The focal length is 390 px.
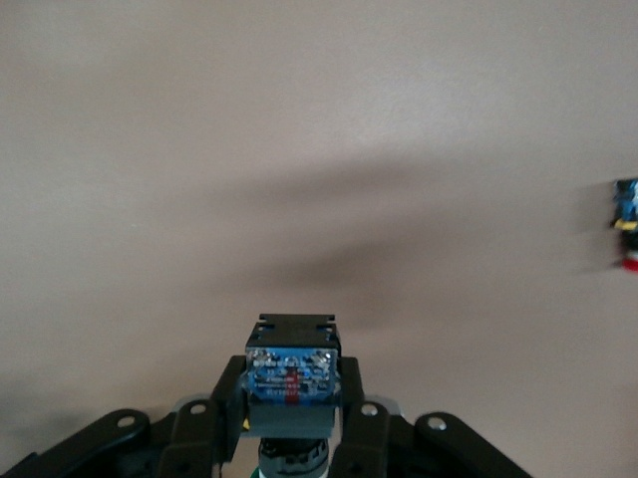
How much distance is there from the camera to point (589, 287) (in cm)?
34.5

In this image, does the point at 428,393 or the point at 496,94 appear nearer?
the point at 496,94

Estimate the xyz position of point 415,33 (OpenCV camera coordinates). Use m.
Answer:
(0.077, -0.170, 0.314)

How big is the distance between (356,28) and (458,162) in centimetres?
14.2

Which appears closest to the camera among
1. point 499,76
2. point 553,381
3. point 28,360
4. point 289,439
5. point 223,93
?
point 289,439

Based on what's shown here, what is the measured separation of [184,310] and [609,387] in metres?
0.425

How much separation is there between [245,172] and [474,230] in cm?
21.5

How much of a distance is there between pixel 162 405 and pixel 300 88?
37.5 cm

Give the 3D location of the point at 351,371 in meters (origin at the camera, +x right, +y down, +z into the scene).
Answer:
(0.011, 0.049, 0.143)

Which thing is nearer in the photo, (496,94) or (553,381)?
(496,94)

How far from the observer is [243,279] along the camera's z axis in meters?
0.386

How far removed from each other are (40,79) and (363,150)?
0.314m

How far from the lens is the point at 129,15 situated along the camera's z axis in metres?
0.339

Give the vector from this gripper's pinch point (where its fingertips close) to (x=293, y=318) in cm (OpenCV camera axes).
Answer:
(-0.1, -2.7, 0.1)

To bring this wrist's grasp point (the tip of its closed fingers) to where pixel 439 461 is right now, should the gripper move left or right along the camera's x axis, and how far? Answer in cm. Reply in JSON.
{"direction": "right", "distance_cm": 4.1}

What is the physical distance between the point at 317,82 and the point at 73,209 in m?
0.279

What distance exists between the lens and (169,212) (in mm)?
379

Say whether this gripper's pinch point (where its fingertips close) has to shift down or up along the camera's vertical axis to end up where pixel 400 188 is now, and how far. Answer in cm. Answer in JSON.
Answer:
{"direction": "up", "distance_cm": 10.6}

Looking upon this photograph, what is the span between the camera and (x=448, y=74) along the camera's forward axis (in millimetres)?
319

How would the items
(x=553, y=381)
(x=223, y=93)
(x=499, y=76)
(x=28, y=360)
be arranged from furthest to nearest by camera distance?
(x=28, y=360), (x=553, y=381), (x=223, y=93), (x=499, y=76)

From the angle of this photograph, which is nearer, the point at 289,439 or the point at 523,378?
the point at 289,439

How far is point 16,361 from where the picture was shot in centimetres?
44.9

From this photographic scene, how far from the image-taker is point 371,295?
0.373 metres

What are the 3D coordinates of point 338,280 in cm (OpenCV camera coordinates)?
(1.6, 3.9, 37.4)

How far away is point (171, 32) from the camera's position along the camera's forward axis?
0.338m

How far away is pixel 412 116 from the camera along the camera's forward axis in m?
0.330

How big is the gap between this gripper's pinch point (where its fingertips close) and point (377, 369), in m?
0.248
